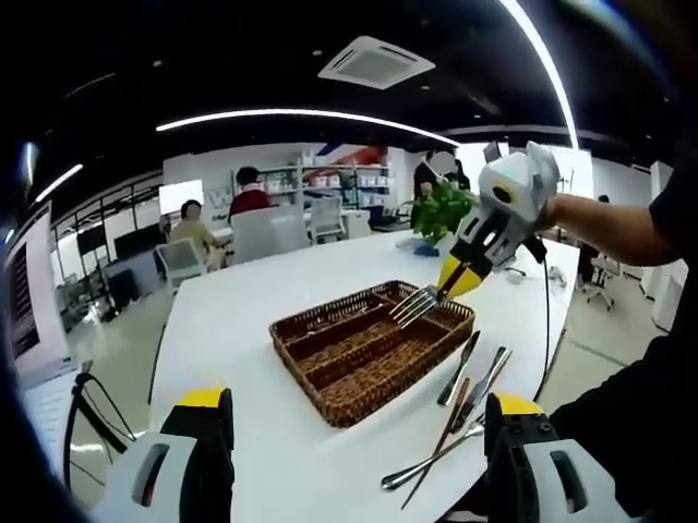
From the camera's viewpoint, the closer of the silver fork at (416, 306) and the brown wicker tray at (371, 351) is the silver fork.
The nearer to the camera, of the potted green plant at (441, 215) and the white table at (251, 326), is the white table.
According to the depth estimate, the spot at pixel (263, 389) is 33 cm from the camera.
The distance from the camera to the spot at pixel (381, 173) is 537 cm.
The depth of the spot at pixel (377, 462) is 21 cm.
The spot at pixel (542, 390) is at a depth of 27 cm.
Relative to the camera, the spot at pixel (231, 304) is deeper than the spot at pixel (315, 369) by 30 cm.
